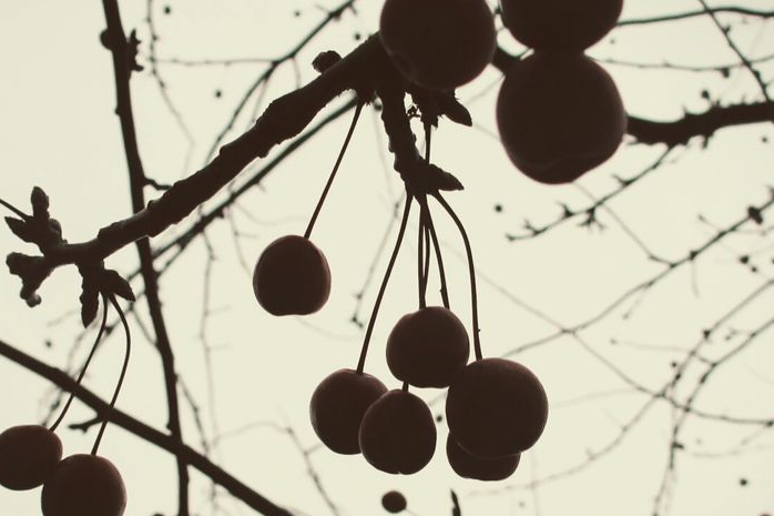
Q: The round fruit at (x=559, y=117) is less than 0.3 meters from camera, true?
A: yes
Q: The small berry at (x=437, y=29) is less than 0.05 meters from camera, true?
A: no
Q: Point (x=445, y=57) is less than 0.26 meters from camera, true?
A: yes
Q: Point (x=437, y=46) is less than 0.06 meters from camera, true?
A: no
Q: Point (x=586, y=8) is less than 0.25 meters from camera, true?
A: yes
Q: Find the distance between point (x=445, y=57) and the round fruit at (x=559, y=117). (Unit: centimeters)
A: ~1.5 centimeters
